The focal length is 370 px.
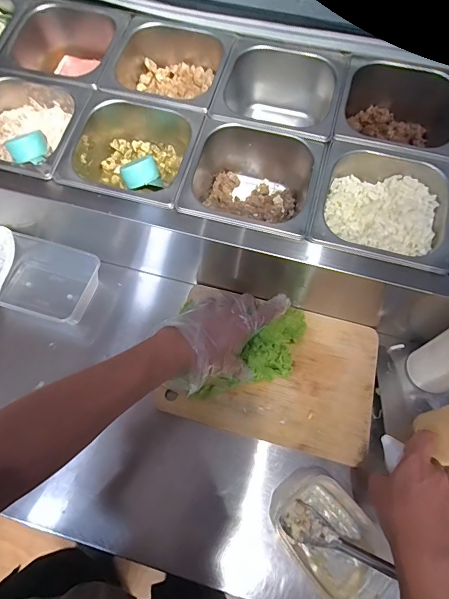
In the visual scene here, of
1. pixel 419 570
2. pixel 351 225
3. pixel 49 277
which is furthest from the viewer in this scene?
pixel 49 277

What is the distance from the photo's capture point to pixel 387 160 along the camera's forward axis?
1.690ft

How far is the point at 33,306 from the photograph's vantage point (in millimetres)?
590

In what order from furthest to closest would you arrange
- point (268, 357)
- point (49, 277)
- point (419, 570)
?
point (49, 277), point (268, 357), point (419, 570)

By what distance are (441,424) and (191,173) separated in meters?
0.444

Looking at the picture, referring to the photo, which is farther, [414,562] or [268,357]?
[268,357]

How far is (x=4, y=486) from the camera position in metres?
0.280

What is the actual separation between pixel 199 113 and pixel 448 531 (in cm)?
57.6

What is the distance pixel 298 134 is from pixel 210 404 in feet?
1.286

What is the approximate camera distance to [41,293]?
1.954 feet

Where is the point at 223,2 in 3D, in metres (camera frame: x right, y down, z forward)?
(-0.001, -0.475, 0.589)

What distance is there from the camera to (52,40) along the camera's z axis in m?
0.636

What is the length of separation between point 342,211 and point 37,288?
1.604ft

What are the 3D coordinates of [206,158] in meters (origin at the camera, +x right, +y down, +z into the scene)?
(-0.026, -0.206, 0.539)

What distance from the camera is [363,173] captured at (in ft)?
1.766

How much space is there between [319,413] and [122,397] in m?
0.293

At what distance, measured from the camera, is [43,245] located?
2.152 feet

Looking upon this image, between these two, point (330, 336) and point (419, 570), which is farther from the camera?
point (330, 336)

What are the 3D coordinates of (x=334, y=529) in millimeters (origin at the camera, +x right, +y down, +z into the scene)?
(133, 279, 446)

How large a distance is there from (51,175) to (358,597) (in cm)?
64.8

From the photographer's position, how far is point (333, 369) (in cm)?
53.6

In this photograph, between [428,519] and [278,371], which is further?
[278,371]

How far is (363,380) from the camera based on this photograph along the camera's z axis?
0.528m
